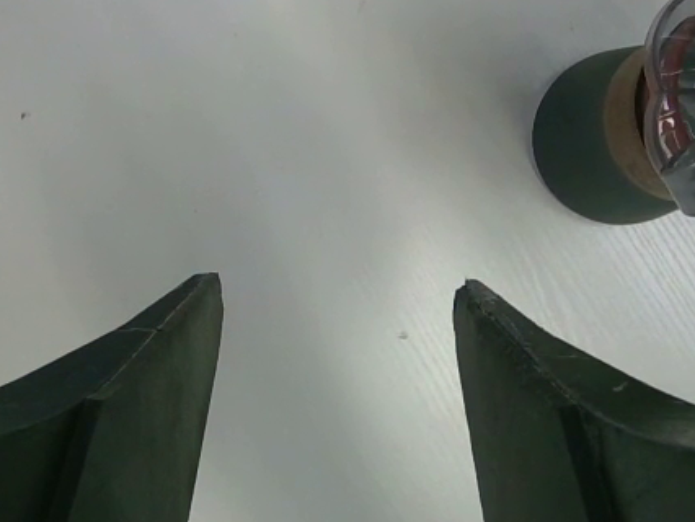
**The spot at pixel (141, 23) farther than the spot at pixel (586, 441) by? Answer in a sentence.**
It's 26.2 centimetres farther away.

**Next, the distance between the spot at pixel (141, 23) and the spot at pixel (420, 39). Tell me briefly.**
~15.2 centimetres

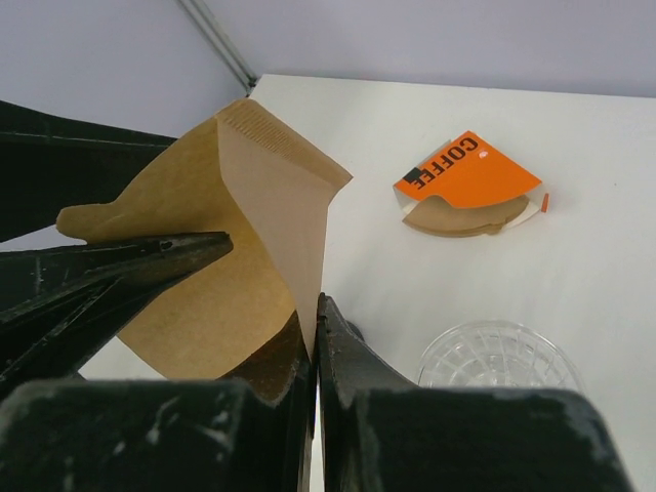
**Next, the distance between the spot at pixel (64, 27) and the spot at pixel (358, 139). Tell me briefly.**
~50.3 centimetres

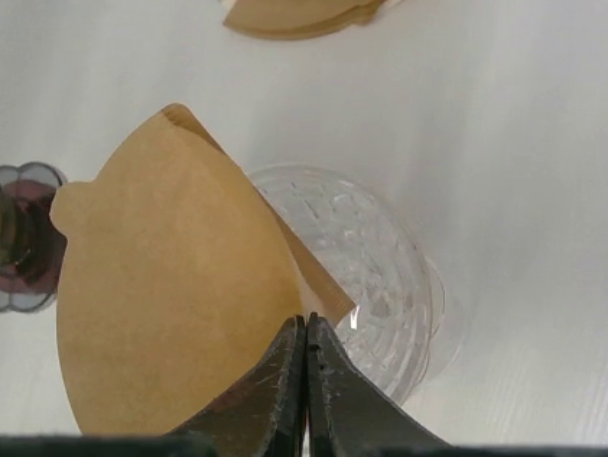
**Next, the distance between the spot at pixel (211, 25) and the spot at pixel (25, 70). Tell me briefly.**
~20.7 centimetres

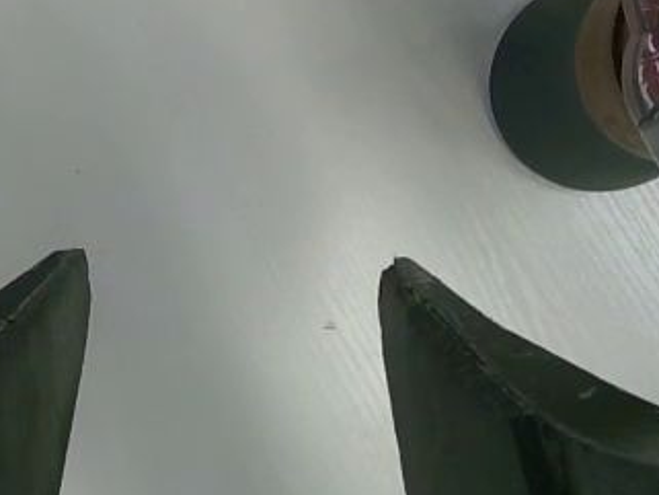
**Next, the distance between the spot at pixel (29, 463) and the spot at pixel (524, 21). Tell me briefly.**
~29.9 centimetres

